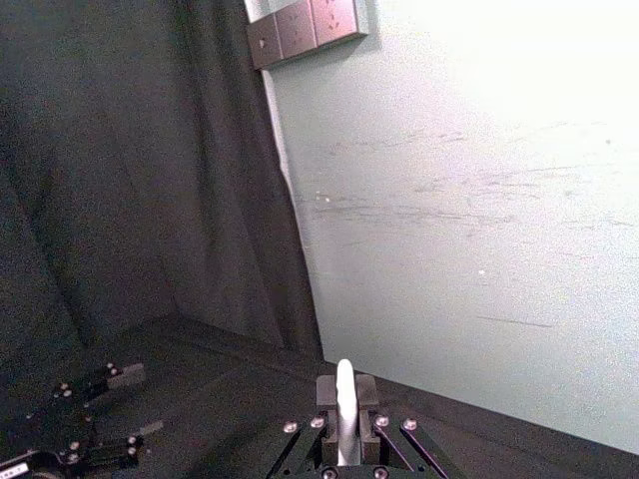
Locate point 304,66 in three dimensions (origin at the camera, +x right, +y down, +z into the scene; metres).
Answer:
(-0.030, -0.347, 0.783)

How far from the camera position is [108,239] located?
0.75 m

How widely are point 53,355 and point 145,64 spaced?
563mm

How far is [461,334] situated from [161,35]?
812 mm

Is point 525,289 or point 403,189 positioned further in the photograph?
point 403,189

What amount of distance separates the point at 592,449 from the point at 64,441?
0.47 meters

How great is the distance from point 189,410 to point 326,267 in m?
0.47

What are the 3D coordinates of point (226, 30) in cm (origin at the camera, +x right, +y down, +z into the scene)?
(-18.6, -42.1, 78.4)

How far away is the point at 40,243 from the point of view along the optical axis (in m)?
0.68

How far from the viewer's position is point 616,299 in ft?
1.89

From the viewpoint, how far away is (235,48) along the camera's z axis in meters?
0.79

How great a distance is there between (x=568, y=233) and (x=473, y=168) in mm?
173

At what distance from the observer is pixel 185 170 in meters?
0.80

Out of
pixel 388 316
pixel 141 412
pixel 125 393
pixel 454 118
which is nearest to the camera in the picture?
pixel 141 412

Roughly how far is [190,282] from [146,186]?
0.750ft

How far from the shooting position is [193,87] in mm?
788

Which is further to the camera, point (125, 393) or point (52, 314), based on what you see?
point (52, 314)

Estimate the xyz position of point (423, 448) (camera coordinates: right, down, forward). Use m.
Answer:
(0.030, 0.060, 0.113)

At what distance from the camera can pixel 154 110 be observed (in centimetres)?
75.6

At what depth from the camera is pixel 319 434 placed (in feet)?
0.40

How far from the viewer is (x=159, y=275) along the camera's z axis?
32.36 inches

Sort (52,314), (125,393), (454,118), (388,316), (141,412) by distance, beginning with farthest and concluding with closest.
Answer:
(388,316)
(52,314)
(454,118)
(125,393)
(141,412)

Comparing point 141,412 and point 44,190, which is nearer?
point 141,412
